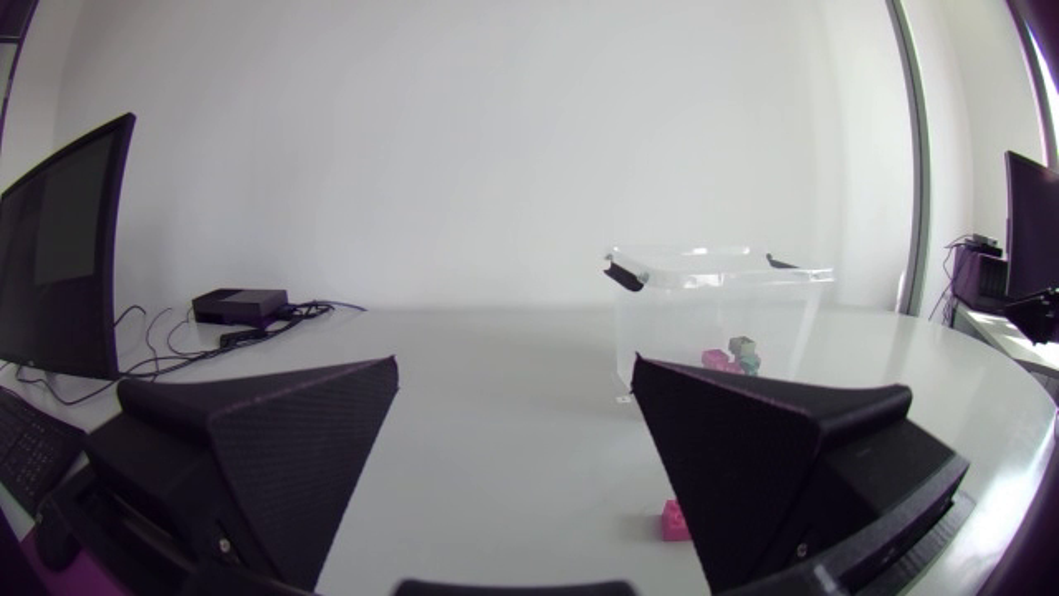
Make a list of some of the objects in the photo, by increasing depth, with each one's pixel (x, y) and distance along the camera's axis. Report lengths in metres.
1. pink block: [674, 527], 0.212 m
2. clear plastic bin: [697, 307], 0.342 m
3. pink block: [718, 360], 0.370 m
4. small black box: [257, 308], 0.649 m
5. black cable: [301, 312], 0.746 m

